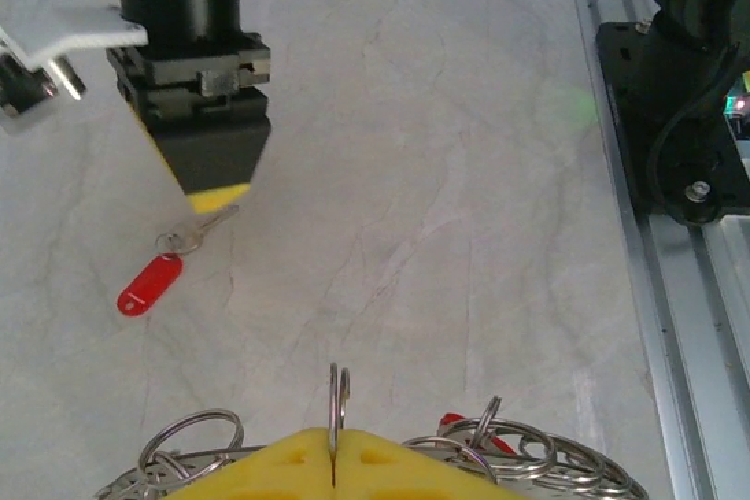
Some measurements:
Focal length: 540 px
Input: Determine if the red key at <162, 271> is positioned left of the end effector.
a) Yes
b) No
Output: a
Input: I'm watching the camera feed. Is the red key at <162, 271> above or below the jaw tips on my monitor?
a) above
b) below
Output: a
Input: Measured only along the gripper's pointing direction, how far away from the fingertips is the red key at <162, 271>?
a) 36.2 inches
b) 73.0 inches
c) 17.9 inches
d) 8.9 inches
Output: d
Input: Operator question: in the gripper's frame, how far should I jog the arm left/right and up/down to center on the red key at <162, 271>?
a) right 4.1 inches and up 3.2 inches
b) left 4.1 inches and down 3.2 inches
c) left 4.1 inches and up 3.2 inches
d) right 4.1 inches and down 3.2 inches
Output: b
